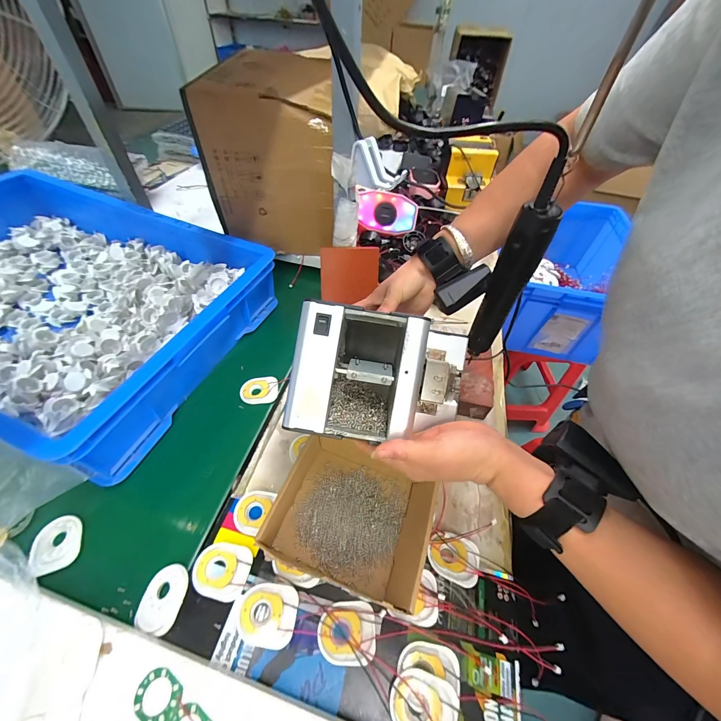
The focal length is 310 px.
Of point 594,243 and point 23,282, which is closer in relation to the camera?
point 23,282

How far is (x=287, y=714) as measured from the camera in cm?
26.2

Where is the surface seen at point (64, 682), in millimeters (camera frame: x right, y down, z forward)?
(-249, 271, 260)

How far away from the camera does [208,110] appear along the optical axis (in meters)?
0.494

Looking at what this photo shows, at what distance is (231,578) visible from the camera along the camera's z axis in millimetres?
332

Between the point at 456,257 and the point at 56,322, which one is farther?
the point at 56,322

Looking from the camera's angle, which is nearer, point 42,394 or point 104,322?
point 42,394

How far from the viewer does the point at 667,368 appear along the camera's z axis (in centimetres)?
18.0

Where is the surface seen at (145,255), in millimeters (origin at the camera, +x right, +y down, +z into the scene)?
(-437, -214, 629)

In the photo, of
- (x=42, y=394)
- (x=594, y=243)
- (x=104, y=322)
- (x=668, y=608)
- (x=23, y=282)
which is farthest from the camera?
(x=594, y=243)

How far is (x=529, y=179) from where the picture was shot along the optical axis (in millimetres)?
318

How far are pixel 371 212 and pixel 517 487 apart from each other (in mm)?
646

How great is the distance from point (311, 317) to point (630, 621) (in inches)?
12.59

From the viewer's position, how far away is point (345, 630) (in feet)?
1.025

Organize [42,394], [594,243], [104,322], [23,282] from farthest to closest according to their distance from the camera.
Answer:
[594,243], [23,282], [104,322], [42,394]

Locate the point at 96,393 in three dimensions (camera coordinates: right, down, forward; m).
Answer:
(-0.372, 0.046, 0.435)

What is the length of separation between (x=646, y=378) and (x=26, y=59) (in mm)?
1928

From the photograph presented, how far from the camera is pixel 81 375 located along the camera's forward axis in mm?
445

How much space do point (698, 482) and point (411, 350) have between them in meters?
0.193

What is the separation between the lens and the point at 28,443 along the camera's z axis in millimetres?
316

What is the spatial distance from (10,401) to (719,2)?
2.476 feet

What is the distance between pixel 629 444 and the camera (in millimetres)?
196

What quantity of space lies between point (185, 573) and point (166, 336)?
32.2cm
